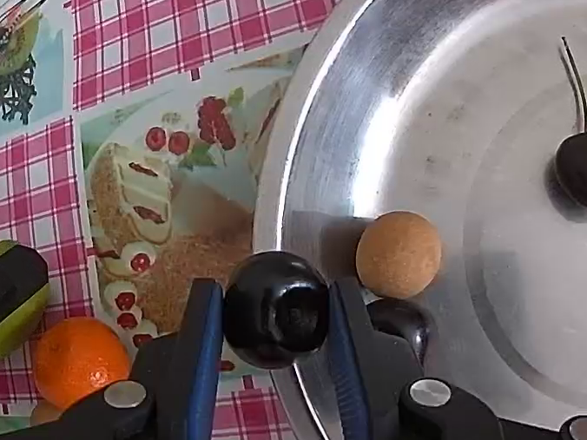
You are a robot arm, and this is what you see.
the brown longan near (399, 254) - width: 1.0 inches.
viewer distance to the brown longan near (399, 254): 5.9 inches.
